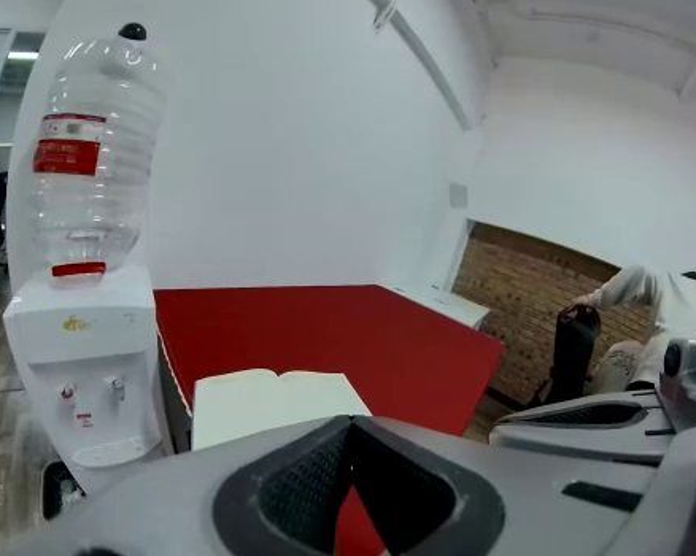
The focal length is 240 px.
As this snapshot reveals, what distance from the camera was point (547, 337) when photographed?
1616mm

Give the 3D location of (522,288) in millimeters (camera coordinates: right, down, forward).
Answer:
(1475, 63, 1785)

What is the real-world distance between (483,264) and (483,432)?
4.607 ft

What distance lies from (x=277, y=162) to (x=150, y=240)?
0.48 metres

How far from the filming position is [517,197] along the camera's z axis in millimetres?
1690

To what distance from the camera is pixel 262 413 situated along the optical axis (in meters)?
0.32

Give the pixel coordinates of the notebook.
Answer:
(274, 401)

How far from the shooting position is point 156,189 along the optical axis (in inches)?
21.18

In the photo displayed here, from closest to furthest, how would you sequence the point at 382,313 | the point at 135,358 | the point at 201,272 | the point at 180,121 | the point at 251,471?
the point at 251,471
the point at 135,358
the point at 180,121
the point at 201,272
the point at 382,313

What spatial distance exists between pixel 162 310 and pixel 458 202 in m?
2.12

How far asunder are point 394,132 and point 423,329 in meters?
1.02

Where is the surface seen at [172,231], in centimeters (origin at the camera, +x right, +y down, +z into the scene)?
(-50.6, -14.5, 60.6)

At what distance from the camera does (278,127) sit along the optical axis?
74.6 cm

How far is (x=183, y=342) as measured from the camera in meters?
0.44

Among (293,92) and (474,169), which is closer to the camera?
(293,92)

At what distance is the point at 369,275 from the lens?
1.39 metres

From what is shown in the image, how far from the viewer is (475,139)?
1827 mm

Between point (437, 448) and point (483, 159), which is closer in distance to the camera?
point (437, 448)
